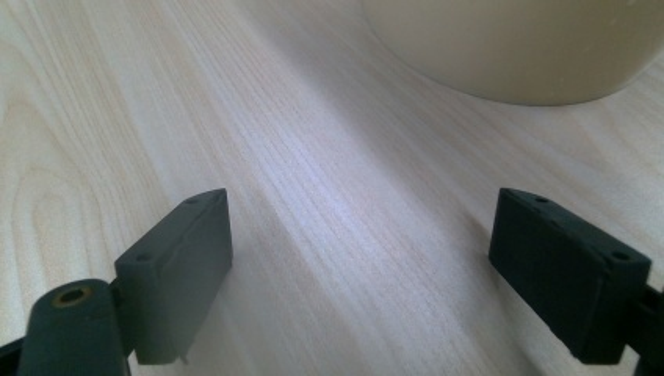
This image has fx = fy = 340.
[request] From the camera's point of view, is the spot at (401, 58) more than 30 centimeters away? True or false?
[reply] false
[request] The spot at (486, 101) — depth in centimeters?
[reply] 13.3 centimeters
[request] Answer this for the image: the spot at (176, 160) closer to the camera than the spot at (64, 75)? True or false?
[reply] true
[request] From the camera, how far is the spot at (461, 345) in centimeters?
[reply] 9.1 centimeters
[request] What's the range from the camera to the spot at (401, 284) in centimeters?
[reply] 9.9 centimeters
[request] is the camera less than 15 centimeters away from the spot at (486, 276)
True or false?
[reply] true
